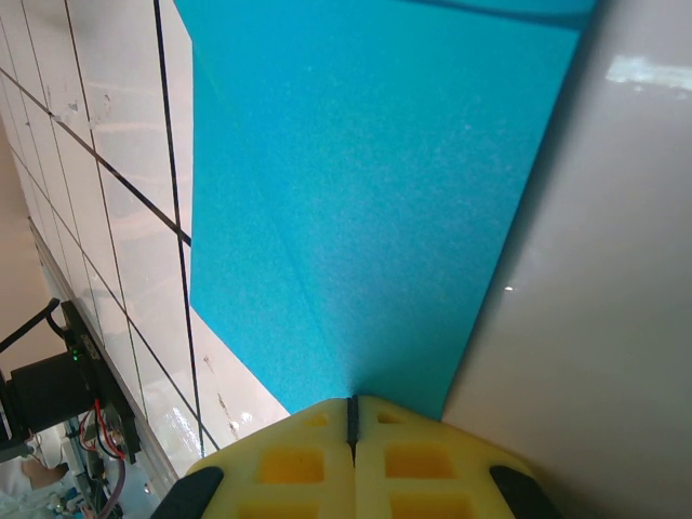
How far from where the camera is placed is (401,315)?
77 millimetres

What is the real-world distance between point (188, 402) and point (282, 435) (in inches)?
6.11

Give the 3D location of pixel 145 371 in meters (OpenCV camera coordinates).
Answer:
(-0.127, 0.068, 0.269)

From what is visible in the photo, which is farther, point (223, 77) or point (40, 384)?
point (40, 384)

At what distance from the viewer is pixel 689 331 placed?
0.04 meters

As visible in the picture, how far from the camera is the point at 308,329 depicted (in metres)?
0.10

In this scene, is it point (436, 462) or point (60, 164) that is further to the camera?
point (60, 164)

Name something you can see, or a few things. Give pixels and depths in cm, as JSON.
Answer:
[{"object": "paper", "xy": [368, 184], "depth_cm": 7.3}]

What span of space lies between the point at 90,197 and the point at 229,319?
17.1 cm

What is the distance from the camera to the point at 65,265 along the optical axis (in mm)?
432

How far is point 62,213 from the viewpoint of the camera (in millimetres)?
353

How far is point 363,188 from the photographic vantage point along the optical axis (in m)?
0.07

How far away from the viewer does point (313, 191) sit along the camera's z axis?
8.5cm

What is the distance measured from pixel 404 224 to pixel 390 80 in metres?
0.02

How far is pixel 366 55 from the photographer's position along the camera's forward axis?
0.07 meters

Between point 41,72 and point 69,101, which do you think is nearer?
point 69,101

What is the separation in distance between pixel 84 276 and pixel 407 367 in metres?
0.35

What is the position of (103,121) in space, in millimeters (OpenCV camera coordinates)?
(-106, -62, 185)
